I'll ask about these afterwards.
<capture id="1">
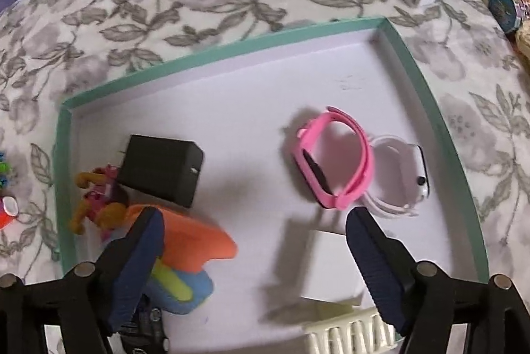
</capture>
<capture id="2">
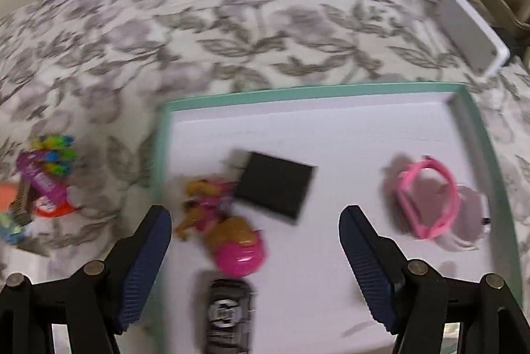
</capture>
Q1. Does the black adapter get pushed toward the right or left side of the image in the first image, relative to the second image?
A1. Left

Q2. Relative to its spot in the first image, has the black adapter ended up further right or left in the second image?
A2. Right

